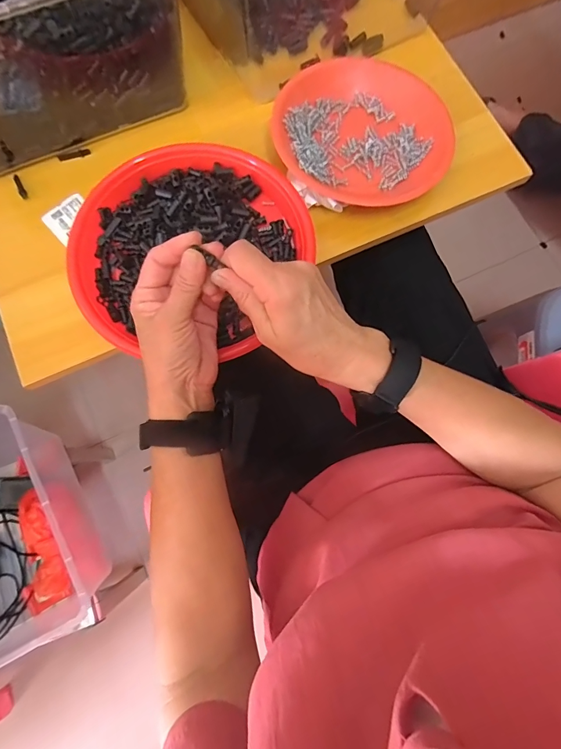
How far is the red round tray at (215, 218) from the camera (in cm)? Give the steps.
Edge pixels: (67, 253), (316, 253)
Physical span ≈ 25.7 cm
Apparent span = 316 − 67 = 249 px
Focal length ≈ 370 px
Distance = focal length × physical span ÷ apparent span = 370 × 25.7 ÷ 249 = 38.2 cm
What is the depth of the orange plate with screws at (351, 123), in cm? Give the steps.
Edge pixels: (270, 132), (454, 132)
Physical span ≈ 20.3 cm
Apparent span = 454 − 270 = 184 px
Distance = focal length × physical span ÷ apparent span = 370 × 20.3 ÷ 184 = 40.8 cm
